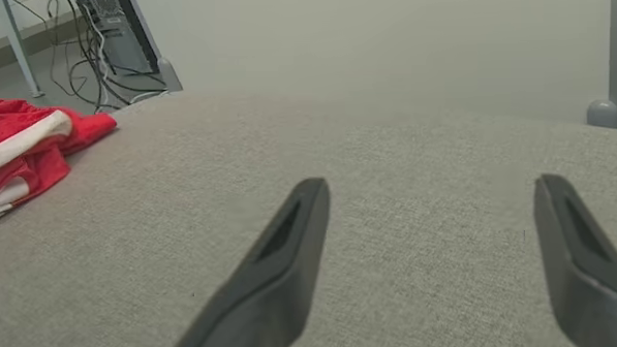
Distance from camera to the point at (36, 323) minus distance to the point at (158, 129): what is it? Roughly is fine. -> -212 mm
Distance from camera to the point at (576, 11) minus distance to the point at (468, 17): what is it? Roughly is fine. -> -105 mm
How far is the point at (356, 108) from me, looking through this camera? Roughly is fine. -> 465 mm
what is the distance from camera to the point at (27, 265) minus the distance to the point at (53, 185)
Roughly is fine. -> -101 mm
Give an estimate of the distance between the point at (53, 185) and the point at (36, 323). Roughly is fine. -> 183 mm
